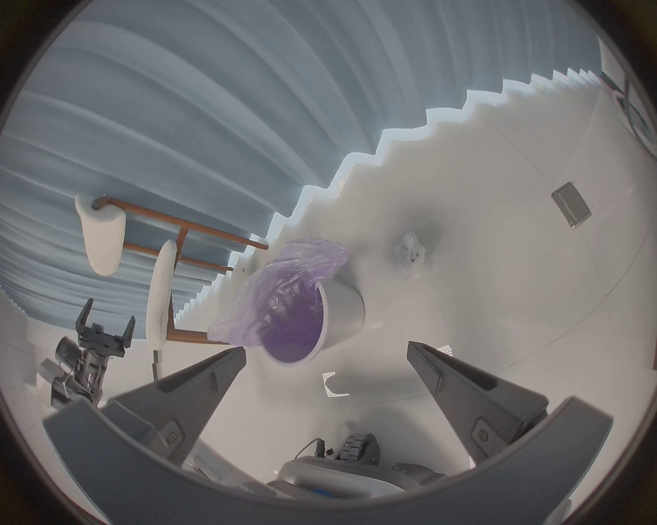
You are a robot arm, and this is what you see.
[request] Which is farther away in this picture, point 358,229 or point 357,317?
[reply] point 358,229
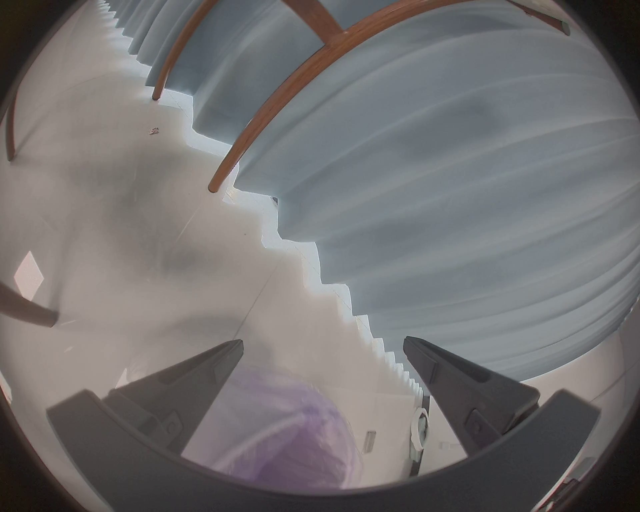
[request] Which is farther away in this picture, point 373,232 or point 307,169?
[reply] point 373,232
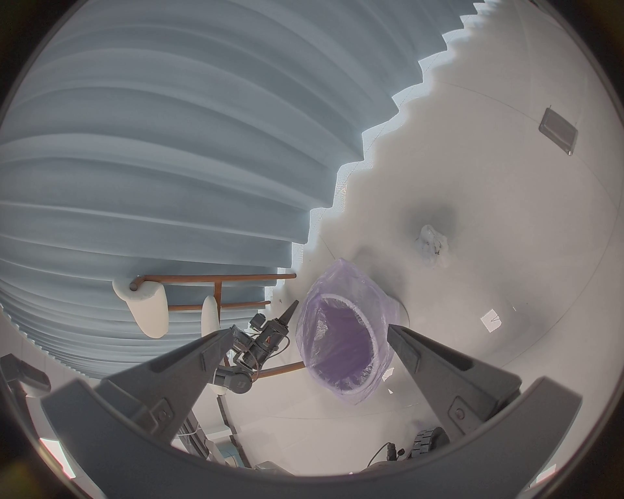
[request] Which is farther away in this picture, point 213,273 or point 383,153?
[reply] point 213,273
